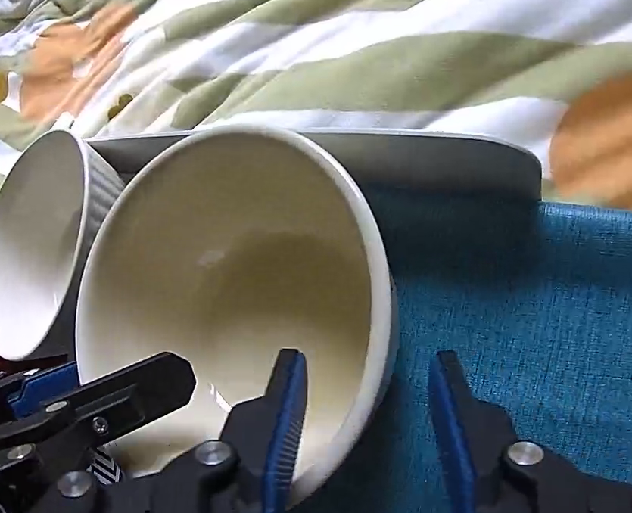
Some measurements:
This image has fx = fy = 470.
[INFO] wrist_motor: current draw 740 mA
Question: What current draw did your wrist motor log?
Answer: 740 mA

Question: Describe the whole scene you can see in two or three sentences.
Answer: A large cream-coloured bowl and a smaller whitish dish with a ridged outside are in front of a grey, curved-edged object. Blue textured fabric lies to the right, and fabric patterned in green, white and orange fills the background. Black gripper parts with blue pads reach in from the bottom of the view.

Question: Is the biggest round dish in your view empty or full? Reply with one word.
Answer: Empty

Question: Is the spot at (x=217, y=138) more in the foreground than the spot at (x=281, y=68)?
Answer: yes

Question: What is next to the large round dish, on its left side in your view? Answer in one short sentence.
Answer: A smaller whitish dish with a ridged outside is next to it.

Question: The white bowl at (x=35, y=247) is how far from the camera? (Unit: cm) Number only.
Answer: 23.2

